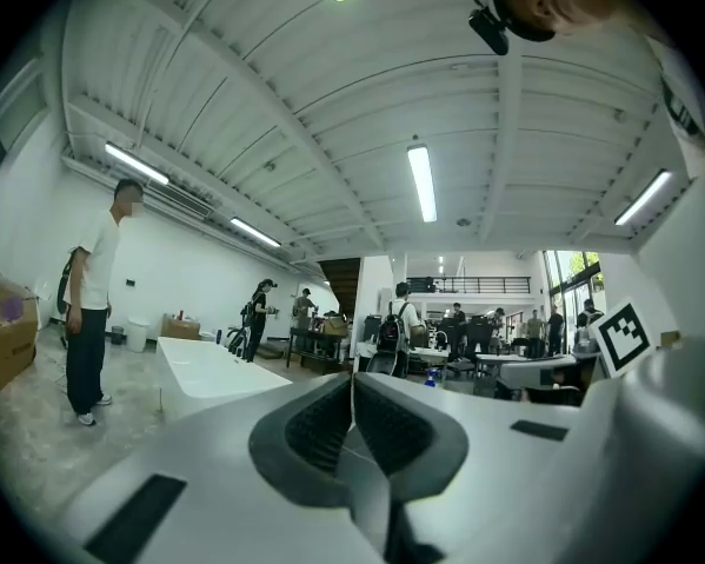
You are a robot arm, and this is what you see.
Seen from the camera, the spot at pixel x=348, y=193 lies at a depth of one hundred sixty-nine centimetres.
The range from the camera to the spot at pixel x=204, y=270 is two hundred thirty-six centimetres.
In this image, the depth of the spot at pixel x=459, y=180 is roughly one hundred thirty-seven centimetres.
